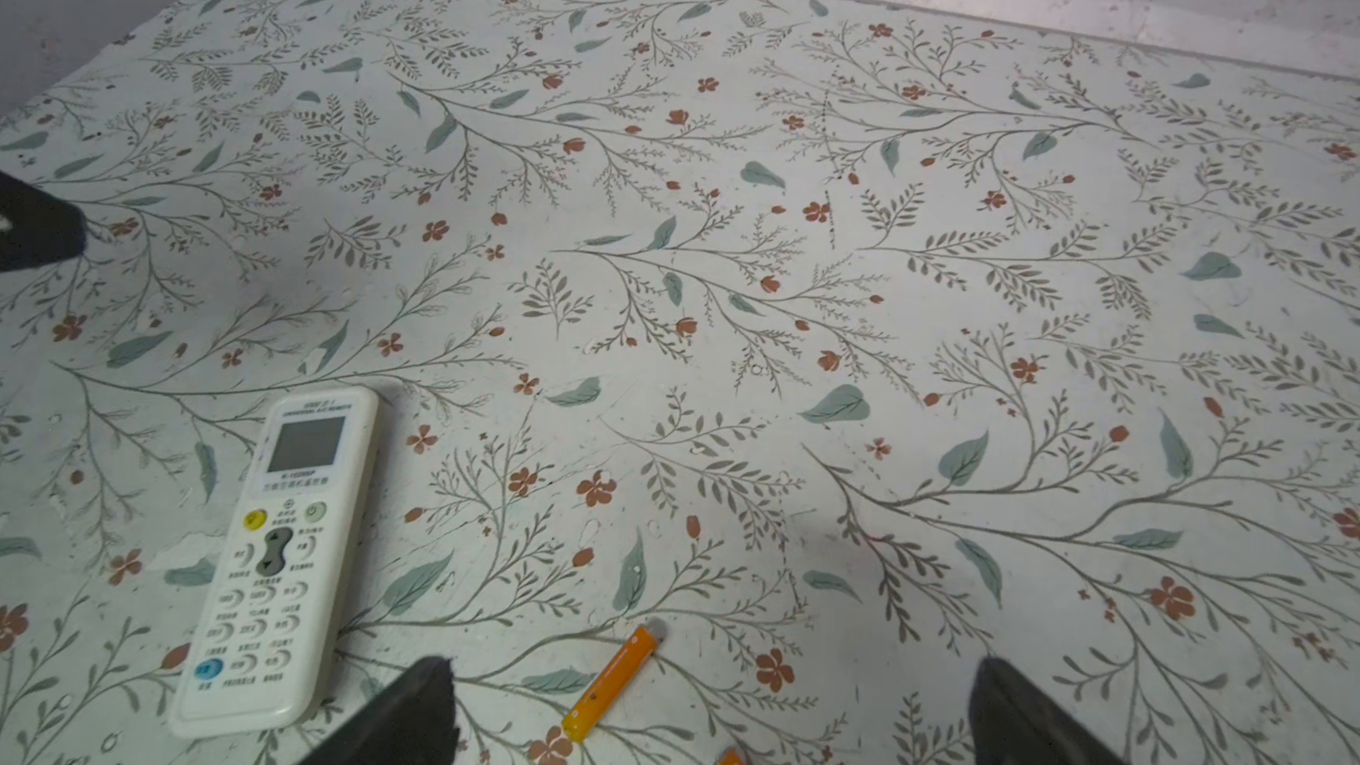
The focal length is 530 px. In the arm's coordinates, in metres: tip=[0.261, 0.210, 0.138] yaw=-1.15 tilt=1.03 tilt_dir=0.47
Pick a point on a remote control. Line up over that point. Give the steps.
Remote control: pixel (264, 638)
Where the gripper would land: (738, 716)
Error right in the picture: about -0.178 m
Error up in the picture: about 0.025 m
Picture right, in the arm's axes = (cos(yaw), sin(yaw)) = (cos(-1.15), sin(-1.15)) = (0.408, -0.913)
Picture up, in the arm's axes = (-sin(yaw), cos(yaw)) = (0.913, 0.408)
Move = error right * picture right + error up * picture up = -0.178 * (0.408, -0.913) + 0.025 * (0.913, 0.408) = (-0.050, 0.173) m
Target = tip + move = (0.261, 0.210) + (-0.050, 0.173) = (0.211, 0.383) m
Length of the move = sqrt((-0.050)^2 + 0.173^2) = 0.180 m
Already lined up (within 0.02 m)? 0.180 >= 0.02, so no
